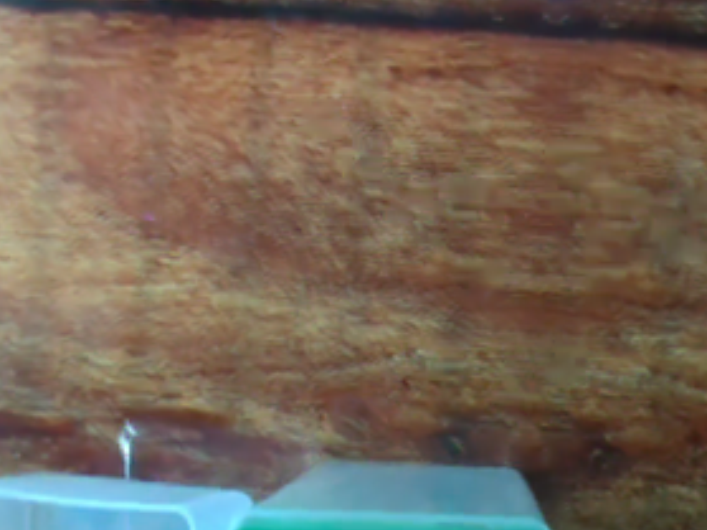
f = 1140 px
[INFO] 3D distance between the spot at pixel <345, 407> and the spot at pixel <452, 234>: 3.0 inches
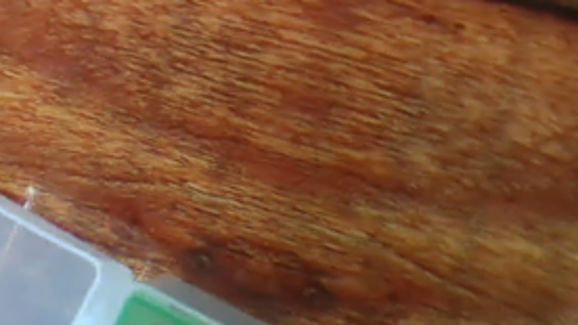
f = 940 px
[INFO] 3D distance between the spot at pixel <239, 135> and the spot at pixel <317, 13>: 2.4 inches
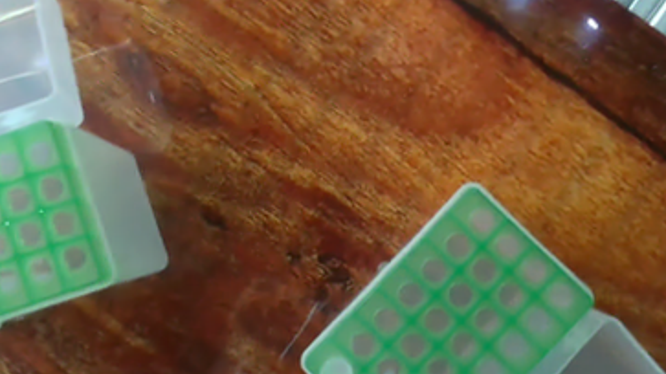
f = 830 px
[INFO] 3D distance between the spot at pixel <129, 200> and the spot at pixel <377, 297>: 6.6 inches
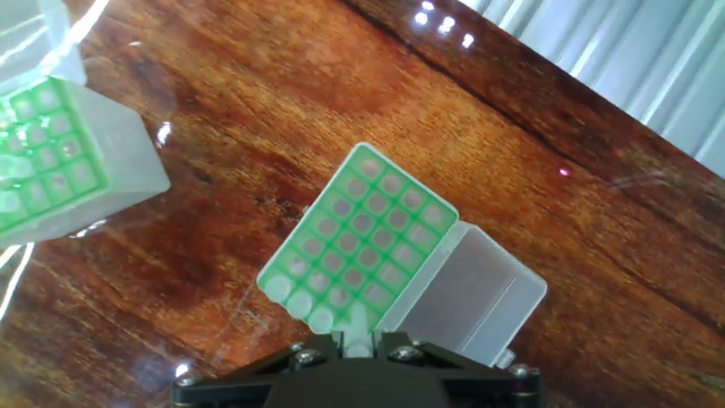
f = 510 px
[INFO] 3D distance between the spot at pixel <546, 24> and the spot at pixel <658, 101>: 4.6 inches
